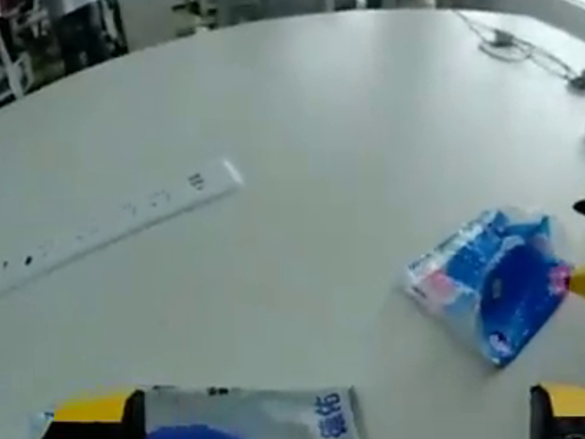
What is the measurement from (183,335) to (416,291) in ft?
0.57

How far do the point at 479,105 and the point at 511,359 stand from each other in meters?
0.42

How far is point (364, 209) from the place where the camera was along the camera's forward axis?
1.092 feet

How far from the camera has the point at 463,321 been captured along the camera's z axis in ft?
0.73

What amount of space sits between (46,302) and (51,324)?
0.090 ft

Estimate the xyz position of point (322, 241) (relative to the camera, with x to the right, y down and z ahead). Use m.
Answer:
(0.025, 0.018, 0.307)

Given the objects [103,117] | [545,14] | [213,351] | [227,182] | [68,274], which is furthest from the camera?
[545,14]

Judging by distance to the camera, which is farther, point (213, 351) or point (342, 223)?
point (342, 223)

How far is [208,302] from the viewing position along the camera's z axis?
0.877 feet

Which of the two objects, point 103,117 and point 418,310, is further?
point 103,117

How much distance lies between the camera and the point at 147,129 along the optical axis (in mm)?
461

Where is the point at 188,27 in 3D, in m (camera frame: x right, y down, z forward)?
(-0.862, -1.549, 2.619)

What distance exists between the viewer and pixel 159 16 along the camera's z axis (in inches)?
95.79

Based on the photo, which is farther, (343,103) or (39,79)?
(39,79)

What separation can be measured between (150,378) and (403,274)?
0.668ft

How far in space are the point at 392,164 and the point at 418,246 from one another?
11.7cm

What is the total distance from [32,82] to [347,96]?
2.52 metres

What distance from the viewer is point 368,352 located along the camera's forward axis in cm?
23.3

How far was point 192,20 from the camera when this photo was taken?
259.9 cm

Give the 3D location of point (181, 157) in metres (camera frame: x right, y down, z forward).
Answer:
(-0.127, -0.071, 0.405)

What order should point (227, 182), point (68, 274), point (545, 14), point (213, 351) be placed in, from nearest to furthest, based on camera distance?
point (213, 351), point (68, 274), point (227, 182), point (545, 14)

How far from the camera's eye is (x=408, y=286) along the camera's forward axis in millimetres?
269

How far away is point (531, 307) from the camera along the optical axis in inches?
9.37
